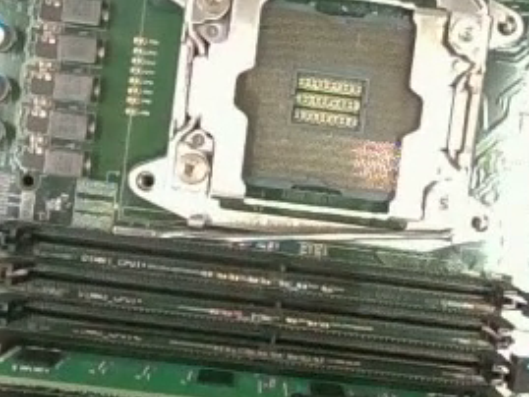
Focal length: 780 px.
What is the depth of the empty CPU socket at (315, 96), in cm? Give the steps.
Actual size ≈ 8.3 cm
Opposite edges: (181, 80), (479, 116)
Apparent size = √((479 − 181)² + (116 − 80)²) = 300 px
Depth = focal length × actual size / apparent size = 780 × 8.3 / 300 = 21.6 cm
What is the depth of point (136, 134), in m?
0.21
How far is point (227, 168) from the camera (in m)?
0.21
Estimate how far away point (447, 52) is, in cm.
21.4
